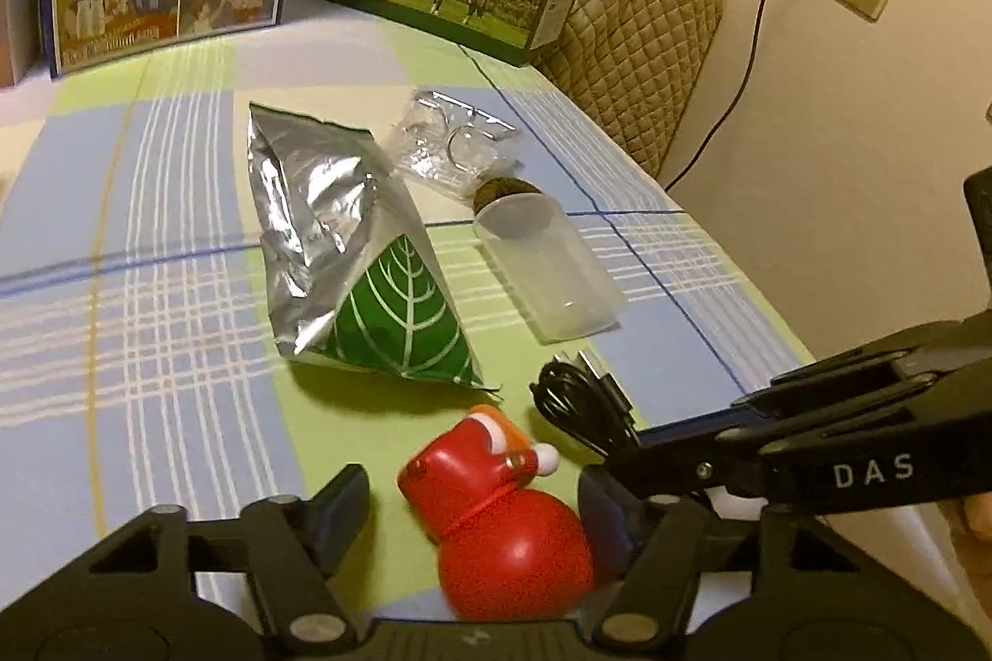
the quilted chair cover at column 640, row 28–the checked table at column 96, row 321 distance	80.5 centimeters
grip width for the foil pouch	7.2 centimeters
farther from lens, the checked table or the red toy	the checked table
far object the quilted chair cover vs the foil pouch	the quilted chair cover
